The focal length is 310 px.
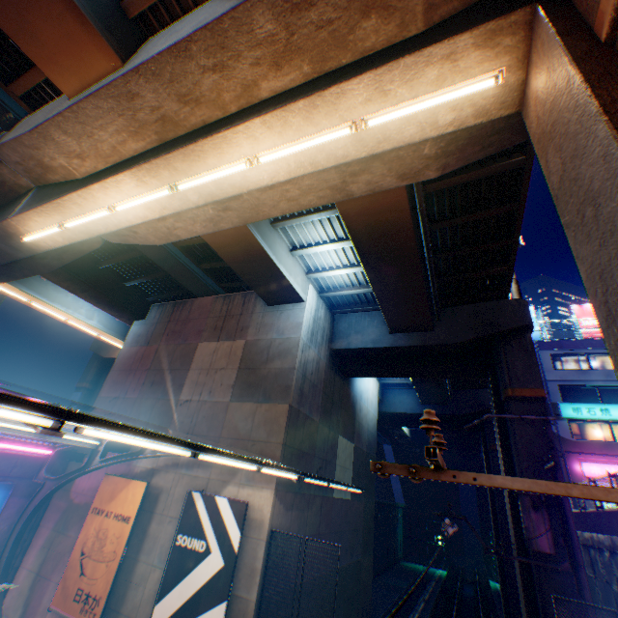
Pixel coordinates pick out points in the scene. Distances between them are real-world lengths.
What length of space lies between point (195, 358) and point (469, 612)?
3374cm

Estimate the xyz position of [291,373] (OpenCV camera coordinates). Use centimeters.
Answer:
(-76, 274, 1319)

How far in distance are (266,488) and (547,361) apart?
3001cm

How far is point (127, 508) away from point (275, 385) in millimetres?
7259

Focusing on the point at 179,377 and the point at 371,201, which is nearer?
the point at 371,201

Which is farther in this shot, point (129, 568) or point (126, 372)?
point (126, 372)

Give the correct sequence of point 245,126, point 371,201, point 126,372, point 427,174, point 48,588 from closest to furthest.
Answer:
point 245,126, point 427,174, point 371,201, point 48,588, point 126,372

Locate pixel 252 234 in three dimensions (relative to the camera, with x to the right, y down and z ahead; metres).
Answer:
(-2.07, -2.74, 11.30)

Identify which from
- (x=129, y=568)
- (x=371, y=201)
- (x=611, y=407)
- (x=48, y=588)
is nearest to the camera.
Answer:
(x=371, y=201)

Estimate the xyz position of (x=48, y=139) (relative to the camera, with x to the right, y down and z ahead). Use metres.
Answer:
(-6.78, -4.42, 8.05)

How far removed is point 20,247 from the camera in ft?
38.0

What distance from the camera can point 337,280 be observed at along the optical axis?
15766 mm

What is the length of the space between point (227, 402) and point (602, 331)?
13052 mm

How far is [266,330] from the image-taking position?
15.0 metres

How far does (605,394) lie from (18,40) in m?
40.1

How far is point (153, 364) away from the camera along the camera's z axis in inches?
670

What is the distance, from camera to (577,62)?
338 centimetres

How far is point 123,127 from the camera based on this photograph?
7473mm

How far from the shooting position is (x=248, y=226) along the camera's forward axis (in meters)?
11.1

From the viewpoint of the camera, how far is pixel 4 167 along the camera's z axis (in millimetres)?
10312

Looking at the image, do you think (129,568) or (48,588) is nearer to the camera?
(129,568)

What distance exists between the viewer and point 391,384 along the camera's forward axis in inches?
1118

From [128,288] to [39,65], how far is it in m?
13.0
